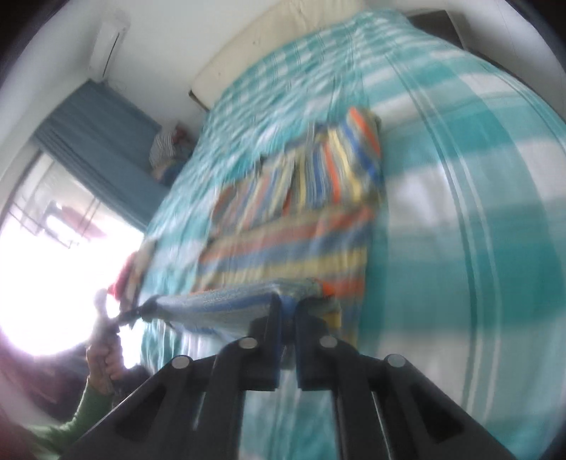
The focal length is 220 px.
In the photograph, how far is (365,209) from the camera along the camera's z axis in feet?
0.71

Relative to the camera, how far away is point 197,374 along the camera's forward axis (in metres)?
0.06

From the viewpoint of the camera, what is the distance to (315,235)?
0.832 feet

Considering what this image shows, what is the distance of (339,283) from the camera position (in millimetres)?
195

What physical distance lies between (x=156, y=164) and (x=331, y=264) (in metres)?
2.37

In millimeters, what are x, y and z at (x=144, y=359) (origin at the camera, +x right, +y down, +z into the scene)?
(-363, 324, 410)

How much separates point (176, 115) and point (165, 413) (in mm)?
2609

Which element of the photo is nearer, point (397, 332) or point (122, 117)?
point (397, 332)

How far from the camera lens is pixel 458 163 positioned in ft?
0.53

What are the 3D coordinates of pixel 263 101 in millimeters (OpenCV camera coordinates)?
(-100, -660, 983)

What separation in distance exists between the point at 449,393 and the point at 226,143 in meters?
1.03

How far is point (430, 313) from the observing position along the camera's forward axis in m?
0.13

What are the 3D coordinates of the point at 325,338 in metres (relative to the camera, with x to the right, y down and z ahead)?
(0.016, 0.040, 0.073)

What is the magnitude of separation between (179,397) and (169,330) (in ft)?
1.42

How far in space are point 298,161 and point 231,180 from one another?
0.24 metres

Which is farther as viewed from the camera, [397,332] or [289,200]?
[289,200]

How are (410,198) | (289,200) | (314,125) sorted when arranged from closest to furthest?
(410,198), (289,200), (314,125)

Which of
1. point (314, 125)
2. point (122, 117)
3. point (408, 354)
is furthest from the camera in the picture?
point (122, 117)

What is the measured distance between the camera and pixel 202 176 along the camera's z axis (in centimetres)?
85.2

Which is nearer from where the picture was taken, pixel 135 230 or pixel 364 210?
pixel 364 210

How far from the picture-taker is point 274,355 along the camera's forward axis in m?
0.07

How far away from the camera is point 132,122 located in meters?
1.87

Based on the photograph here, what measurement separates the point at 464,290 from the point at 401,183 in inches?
5.14
